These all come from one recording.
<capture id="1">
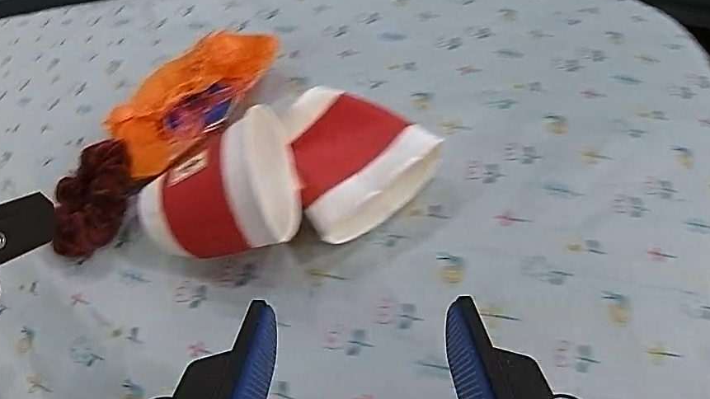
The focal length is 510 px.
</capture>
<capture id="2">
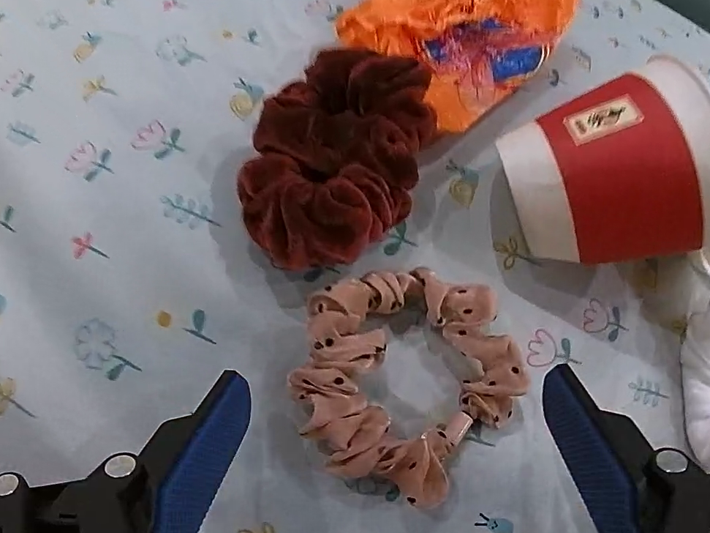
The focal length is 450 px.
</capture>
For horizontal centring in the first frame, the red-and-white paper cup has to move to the right.
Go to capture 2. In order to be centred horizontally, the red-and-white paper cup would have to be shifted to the left.
